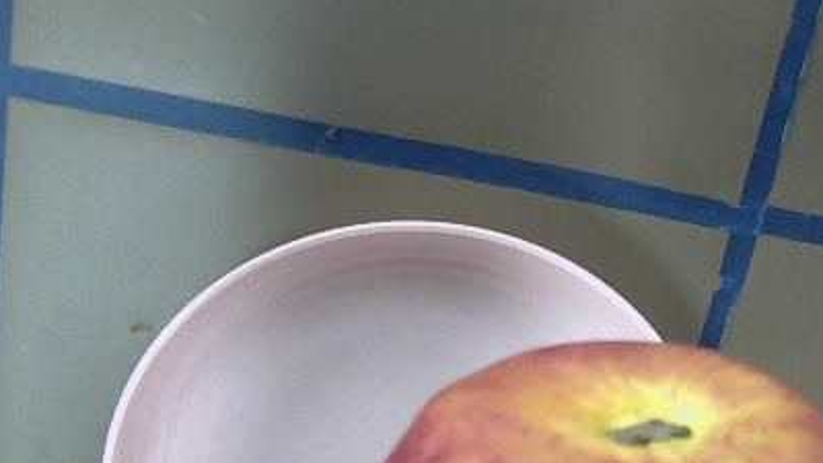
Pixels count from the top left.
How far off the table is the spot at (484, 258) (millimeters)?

22 mm.

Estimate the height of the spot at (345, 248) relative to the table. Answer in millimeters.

24 mm.

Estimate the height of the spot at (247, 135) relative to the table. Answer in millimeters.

0 mm.

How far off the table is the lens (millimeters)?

309 mm.

